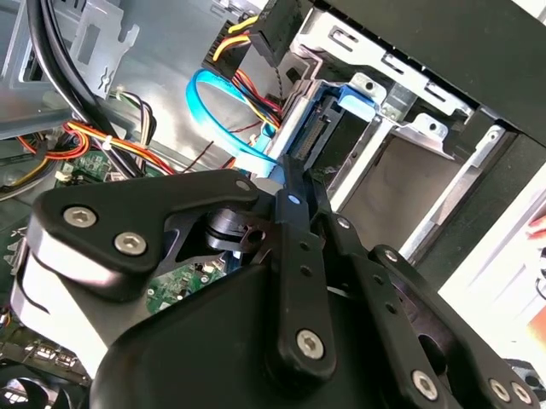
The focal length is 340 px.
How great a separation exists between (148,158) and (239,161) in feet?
0.33

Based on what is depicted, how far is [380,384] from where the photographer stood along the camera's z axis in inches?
2.67

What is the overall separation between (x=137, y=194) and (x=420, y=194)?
17.1cm

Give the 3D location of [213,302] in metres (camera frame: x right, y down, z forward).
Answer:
(-0.012, 0.022, 0.072)

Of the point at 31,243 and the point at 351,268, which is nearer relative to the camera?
the point at 31,243

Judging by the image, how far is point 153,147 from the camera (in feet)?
1.03

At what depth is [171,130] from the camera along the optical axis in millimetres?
313

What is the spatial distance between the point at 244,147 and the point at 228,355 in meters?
0.10

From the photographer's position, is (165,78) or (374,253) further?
(165,78)

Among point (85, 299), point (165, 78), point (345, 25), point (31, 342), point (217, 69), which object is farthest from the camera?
point (31, 342)

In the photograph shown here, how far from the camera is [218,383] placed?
0.06 m

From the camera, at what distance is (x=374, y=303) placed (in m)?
0.08

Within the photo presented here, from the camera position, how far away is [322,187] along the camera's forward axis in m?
0.14

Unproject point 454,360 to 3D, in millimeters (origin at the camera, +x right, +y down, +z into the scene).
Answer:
(46, 40, 85)

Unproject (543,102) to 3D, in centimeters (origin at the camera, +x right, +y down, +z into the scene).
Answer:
(11.2, -4.1, 13.8)

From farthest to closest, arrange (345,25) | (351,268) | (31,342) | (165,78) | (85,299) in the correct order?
1. (31,342)
2. (165,78)
3. (345,25)
4. (351,268)
5. (85,299)

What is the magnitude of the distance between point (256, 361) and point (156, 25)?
297 millimetres

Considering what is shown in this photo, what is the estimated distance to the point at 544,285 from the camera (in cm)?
36.8

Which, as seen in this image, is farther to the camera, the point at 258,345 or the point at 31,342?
the point at 31,342

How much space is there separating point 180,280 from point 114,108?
176 mm

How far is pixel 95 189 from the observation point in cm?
8.0

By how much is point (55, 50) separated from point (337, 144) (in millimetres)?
155

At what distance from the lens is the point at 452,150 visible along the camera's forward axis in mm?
151
